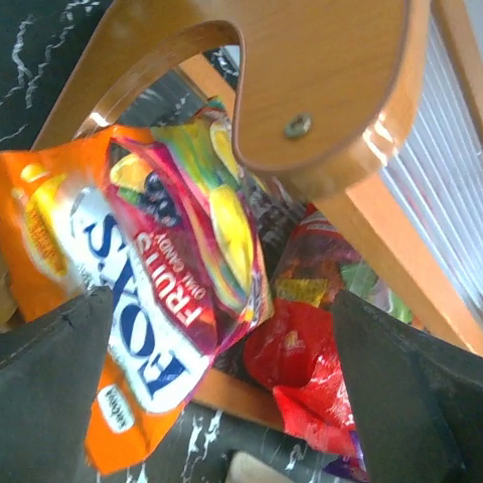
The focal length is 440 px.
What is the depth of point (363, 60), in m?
0.088
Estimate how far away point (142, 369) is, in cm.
16.5
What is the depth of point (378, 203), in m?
0.107
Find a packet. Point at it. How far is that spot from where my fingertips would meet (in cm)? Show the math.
Where the fingertips would meet: at (219, 297), depth ≈ 14.9 cm
Packet: at (117, 208), depth ≈ 16.8 cm
Ahead = object depth - fingertip depth = 16.8 - 14.9 = 1.9 cm
Right of the fingertips ≈ -4.0 cm
Down from the fingertips ≈ -3.2 cm
Straight-line distance = √(ahead² + right² + down²) = √(1.9² + (-4.0)² + (-3.2)²) = 5.5 cm
